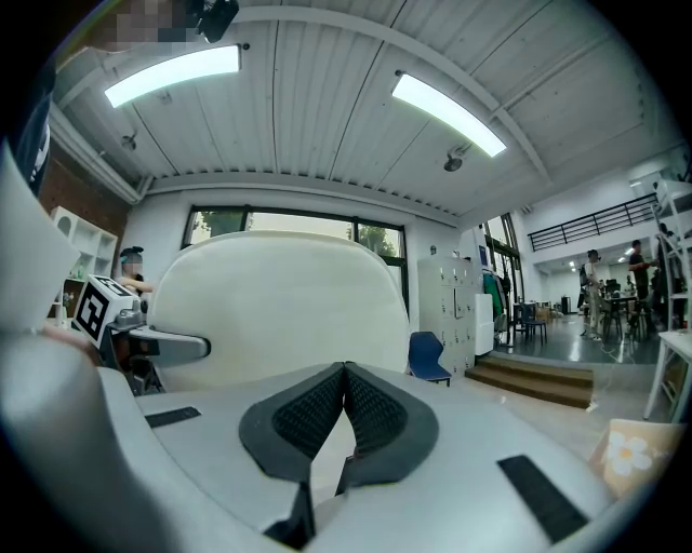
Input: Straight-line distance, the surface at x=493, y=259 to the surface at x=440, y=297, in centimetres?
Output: 354 centimetres.
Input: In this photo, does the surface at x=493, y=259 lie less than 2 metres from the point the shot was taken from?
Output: No.
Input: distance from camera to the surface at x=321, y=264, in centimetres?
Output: 25 centimetres.
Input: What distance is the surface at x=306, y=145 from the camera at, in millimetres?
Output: 1486 millimetres.
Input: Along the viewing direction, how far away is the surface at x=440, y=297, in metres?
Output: 2.01 metres.
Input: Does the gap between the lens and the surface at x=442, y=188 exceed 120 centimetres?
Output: Yes.
